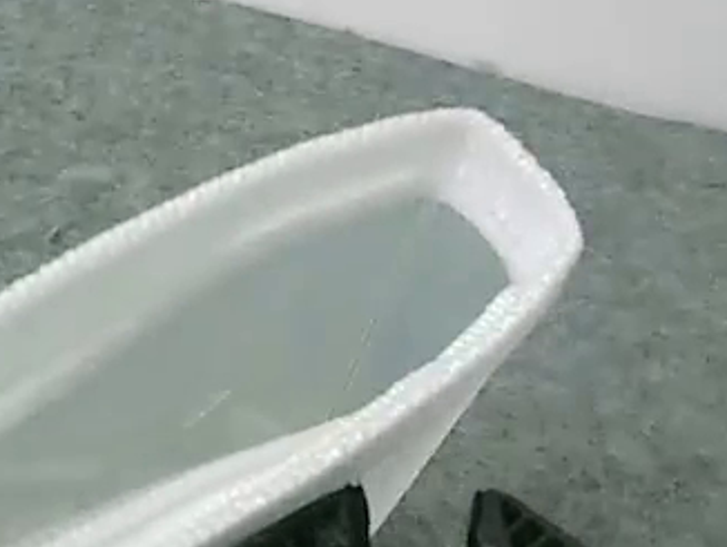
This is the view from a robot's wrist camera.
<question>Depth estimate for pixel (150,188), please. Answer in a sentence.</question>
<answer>Pixel (150,188) lies at roughly 0.412 meters from the camera.</answer>
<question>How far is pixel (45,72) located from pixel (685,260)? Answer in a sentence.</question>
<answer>A straight line from pixel (45,72) to pixel (685,260) would be 0.286 meters long.</answer>
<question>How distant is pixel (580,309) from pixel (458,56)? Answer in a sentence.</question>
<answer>Taking depth into account, pixel (458,56) and pixel (580,309) are 0.164 meters apart.</answer>
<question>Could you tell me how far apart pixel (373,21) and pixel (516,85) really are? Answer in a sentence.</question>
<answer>Pixel (373,21) and pixel (516,85) are 0.078 meters apart.</answer>
